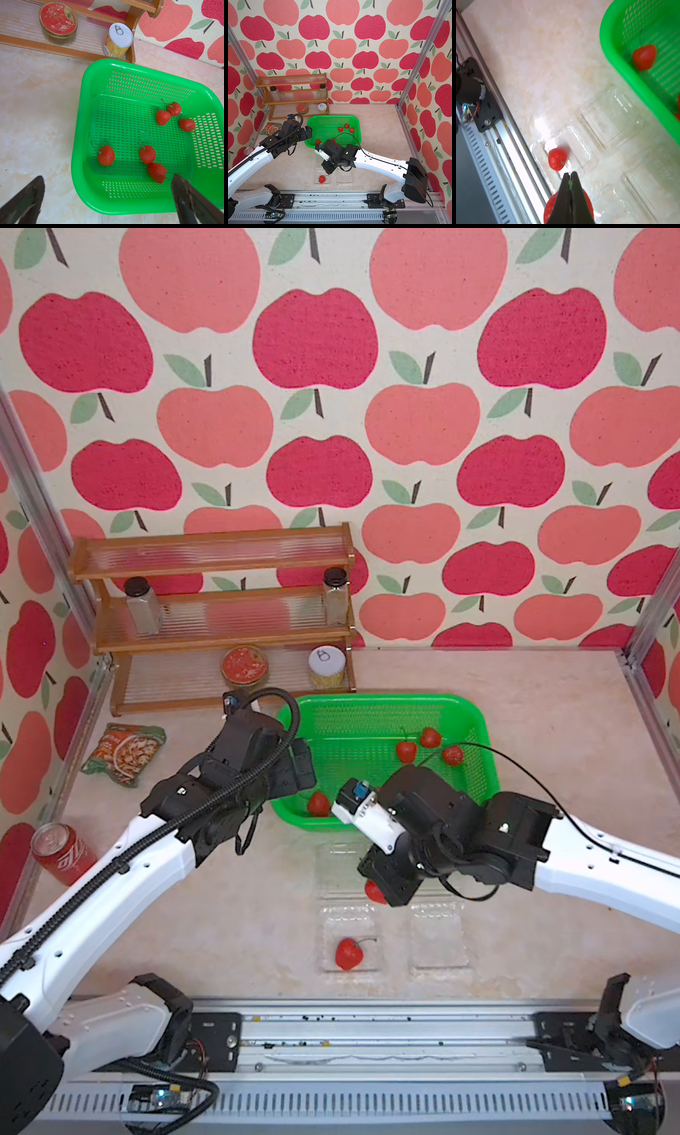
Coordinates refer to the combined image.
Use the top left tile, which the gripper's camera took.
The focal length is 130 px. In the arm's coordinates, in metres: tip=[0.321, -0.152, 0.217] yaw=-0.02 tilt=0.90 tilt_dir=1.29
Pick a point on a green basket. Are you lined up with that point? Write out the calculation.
Green basket: at (84, 108)
Where the gripper would land, going straight down: (84, 172)
Offset right in the image: about -0.007 m
Offset up in the image: about 0.096 m
Image right, in the arm's axes = (cos(yaw), sin(yaw)) = (cos(-0.02), sin(-0.02)) = (1.000, -0.020)
Image up, in the arm's axes = (-sin(yaw), cos(yaw)) = (0.020, 1.000)
Move = offset right * image right + offset up * image up = -0.007 * (1.000, -0.020) + 0.096 * (0.020, 1.000) = (-0.005, 0.096) m
Goal = tip + move = (0.321, -0.152) + (-0.005, 0.096) = (0.316, -0.056) m
Length of the move = sqrt((-0.005)^2 + 0.096^2) = 0.096 m
Lined up (within 0.02 m)? 0.096 >= 0.02, so no
